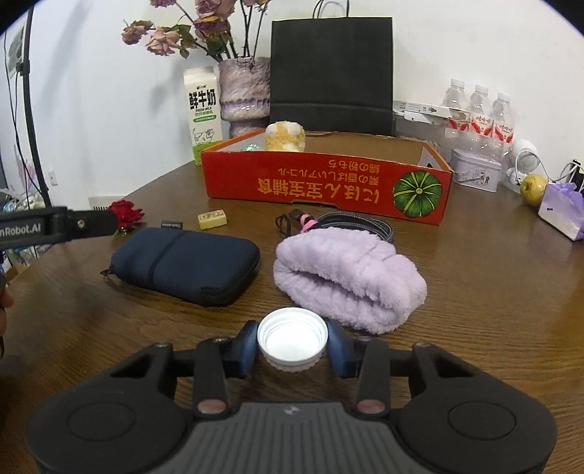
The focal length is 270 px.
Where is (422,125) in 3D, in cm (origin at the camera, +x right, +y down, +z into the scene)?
(25.2, -26.9, 43.6)

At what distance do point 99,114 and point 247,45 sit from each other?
72.2cm

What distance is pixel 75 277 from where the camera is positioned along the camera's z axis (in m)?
0.23

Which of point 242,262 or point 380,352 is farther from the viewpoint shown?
point 242,262

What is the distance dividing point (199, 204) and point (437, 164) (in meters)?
0.34

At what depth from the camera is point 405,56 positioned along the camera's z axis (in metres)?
0.44

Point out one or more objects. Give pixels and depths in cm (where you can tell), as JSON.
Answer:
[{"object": "white bottle cap", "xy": [292, 337], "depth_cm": 12.9}, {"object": "green apple", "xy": [533, 189]}, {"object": "lilac fluffy cloth", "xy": [346, 280], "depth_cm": 15.7}, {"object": "braided cable", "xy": [351, 224]}, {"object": "tin", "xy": [474, 175], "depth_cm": 42.1}, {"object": "yellow tile", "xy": [212, 220], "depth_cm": 29.2}]

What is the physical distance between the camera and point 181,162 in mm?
756

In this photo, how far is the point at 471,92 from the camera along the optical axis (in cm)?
42.8

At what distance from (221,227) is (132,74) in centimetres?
79.3

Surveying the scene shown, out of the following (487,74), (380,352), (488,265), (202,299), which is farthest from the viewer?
(487,74)

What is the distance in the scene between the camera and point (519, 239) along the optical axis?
0.896 ft

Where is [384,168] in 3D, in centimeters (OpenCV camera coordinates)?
(10.2, -10.5, 27.6)

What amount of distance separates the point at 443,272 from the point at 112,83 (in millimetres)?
1086

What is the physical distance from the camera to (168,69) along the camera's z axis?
0.58 meters

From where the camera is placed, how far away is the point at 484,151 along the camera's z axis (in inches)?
17.91

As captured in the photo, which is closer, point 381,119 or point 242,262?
point 242,262

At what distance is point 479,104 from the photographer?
0.42 m
